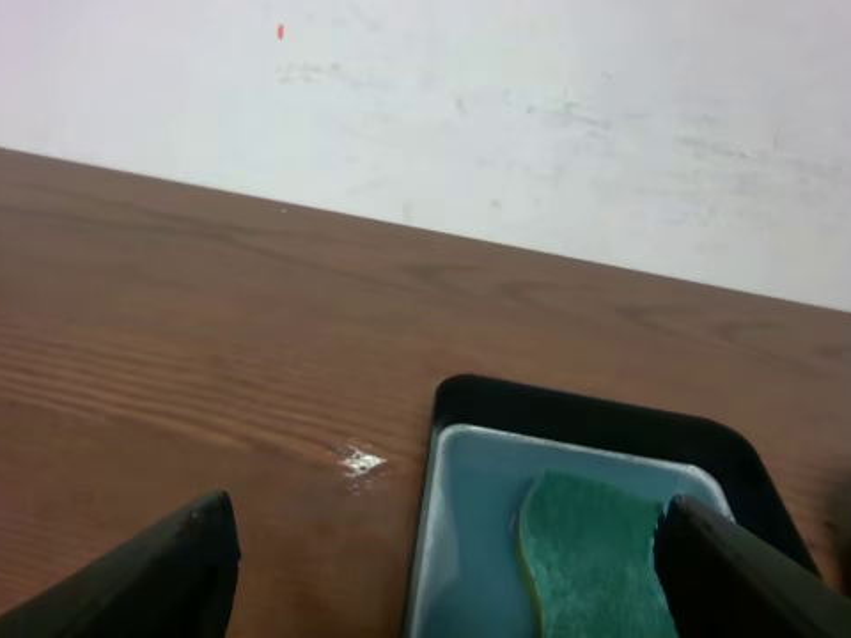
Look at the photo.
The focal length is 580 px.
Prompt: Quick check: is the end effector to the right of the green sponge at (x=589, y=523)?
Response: No

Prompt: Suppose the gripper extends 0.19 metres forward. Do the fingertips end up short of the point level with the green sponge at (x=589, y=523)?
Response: No

